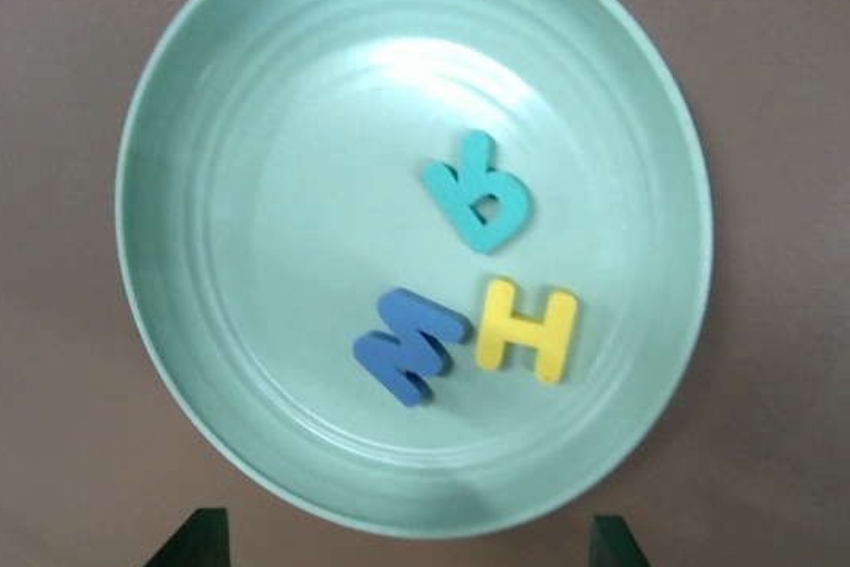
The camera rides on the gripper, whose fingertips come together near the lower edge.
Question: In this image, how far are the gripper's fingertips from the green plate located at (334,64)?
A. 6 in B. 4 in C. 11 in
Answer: A.

